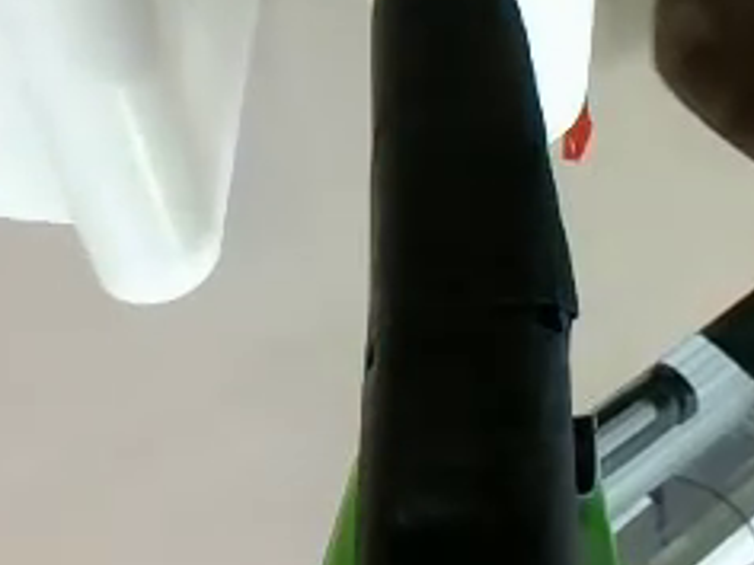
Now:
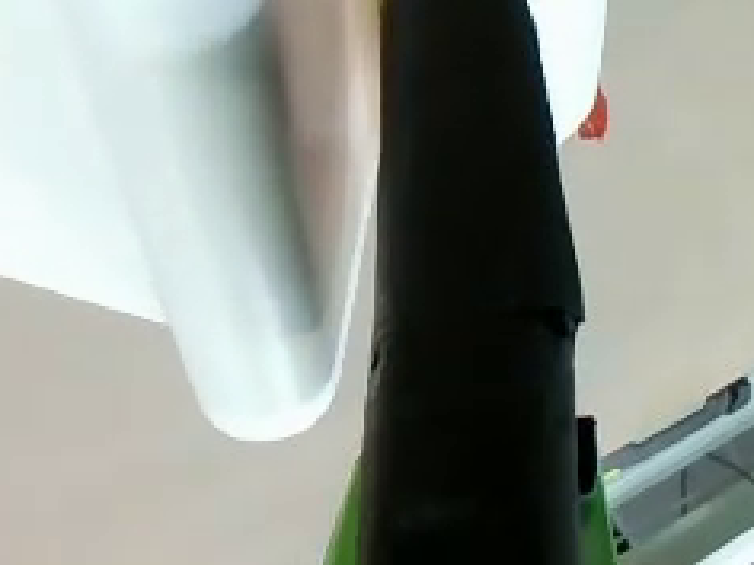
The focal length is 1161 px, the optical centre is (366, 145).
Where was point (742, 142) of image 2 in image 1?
[615, 99]
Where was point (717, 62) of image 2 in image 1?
hidden
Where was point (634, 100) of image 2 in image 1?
hidden
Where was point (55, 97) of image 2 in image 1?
out of view
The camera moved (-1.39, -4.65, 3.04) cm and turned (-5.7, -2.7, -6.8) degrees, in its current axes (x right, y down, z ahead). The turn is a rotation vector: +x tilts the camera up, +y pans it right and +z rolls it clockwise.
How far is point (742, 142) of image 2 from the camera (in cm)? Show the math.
Same point in image 1: (615, 99)
Lens distortion: too large to triangulate
Depth ≈ 39.3 cm
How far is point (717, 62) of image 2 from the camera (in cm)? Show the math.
Same point in image 1: hidden, so can't triangulate
Depth ≈ 35.2 cm
